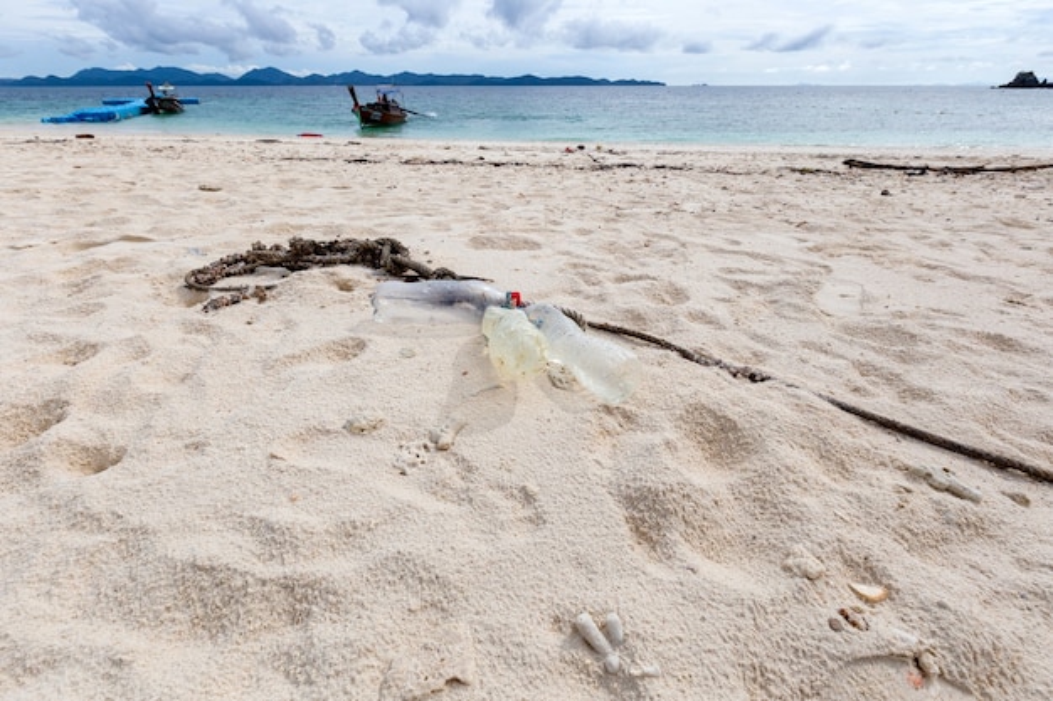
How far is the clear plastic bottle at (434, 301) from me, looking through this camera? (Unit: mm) around 1293 millimeters
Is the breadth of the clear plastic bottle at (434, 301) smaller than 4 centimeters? no
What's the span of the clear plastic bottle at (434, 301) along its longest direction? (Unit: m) around 0.250 meters
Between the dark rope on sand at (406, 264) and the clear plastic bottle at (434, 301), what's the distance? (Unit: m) around 0.172 meters
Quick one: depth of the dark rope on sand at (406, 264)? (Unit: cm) around 142.0 centimeters
